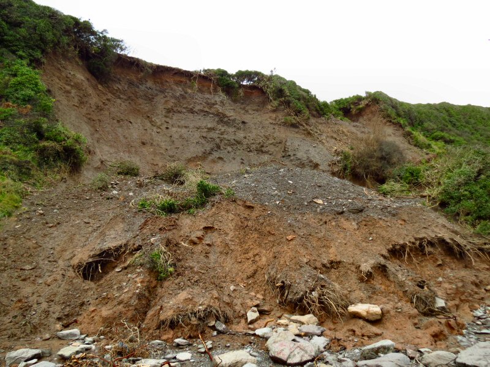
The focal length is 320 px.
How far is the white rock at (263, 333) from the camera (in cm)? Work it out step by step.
Opposite edges: (254, 330), (272, 333)
Actual size ≈ 24.6 cm
Apparent size = √((272 − 254)² + (333 − 330)²) = 18 px
Distance = focal length × actual size / apparent size = 320 × 24.6 / 18 = 437.3 cm
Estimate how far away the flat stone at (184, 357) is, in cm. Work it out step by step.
Opposite edges: (175, 356), (192, 355)
Actual size ≈ 20.4 cm
Apparent size = √((192 − 175)² + (356 − 355)²) = 17 px
Distance = focal length × actual size / apparent size = 320 × 20.4 / 17 = 384.0 cm
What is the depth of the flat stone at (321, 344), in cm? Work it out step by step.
Opposite edges: (311, 338), (324, 350)
Actual size ≈ 22.9 cm
Apparent size = √((324 − 311)² + (350 − 338)²) = 18 px
Distance = focal length × actual size / apparent size = 320 × 22.9 / 18 = 407.1 cm
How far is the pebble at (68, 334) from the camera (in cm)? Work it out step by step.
Opposite edges: (56, 336), (80, 332)
Actual size ≈ 32.7 cm
Apparent size = √((80 − 56)² + (336 − 332)²) = 24 px
Distance = focal length × actual size / apparent size = 320 × 32.7 / 24 = 436.0 cm
